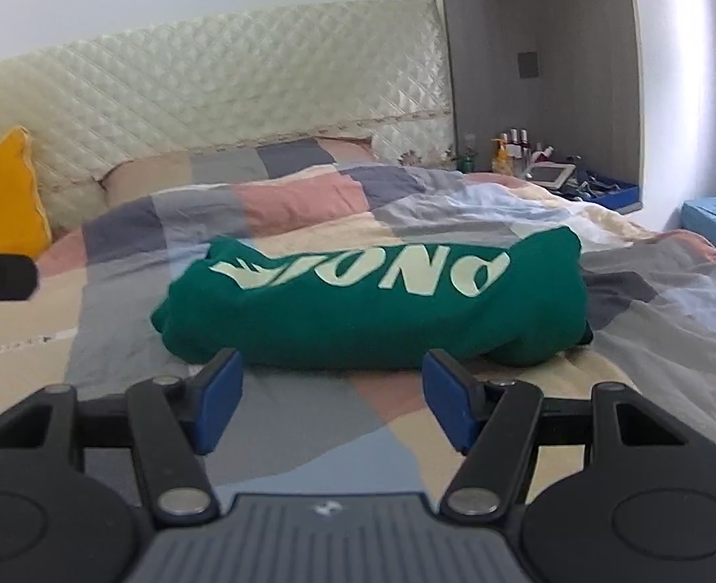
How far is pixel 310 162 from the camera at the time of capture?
117.0 cm

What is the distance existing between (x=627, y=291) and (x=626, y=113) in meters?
1.00

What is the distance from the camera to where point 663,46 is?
116.8 cm

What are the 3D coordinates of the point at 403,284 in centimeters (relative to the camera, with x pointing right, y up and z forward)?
(4.7, 0.7, 51.5)

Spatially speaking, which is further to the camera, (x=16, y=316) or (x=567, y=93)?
(x=567, y=93)

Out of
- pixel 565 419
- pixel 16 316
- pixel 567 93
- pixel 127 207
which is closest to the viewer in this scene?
pixel 565 419

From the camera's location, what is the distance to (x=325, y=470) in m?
0.40

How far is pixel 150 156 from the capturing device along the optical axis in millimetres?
1155

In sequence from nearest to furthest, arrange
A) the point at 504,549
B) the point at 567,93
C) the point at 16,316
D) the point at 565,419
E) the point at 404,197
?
1. the point at 504,549
2. the point at 565,419
3. the point at 16,316
4. the point at 404,197
5. the point at 567,93

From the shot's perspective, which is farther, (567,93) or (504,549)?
(567,93)

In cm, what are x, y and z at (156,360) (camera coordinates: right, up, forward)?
(-24.8, -8.9, 57.6)

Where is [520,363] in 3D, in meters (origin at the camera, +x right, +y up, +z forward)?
(0.168, -0.076, 0.489)

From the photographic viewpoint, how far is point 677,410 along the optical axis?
1.236 ft

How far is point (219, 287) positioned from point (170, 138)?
81.6 centimetres

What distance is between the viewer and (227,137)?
1.22 metres

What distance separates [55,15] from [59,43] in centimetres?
8.7

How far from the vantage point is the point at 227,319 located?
52.4cm

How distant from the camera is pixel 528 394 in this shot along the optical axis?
9.0cm

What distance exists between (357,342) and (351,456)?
0.432 feet

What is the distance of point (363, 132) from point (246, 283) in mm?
920

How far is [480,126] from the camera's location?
1517 mm

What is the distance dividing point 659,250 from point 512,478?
2.353 feet

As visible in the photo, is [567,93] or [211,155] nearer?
[211,155]
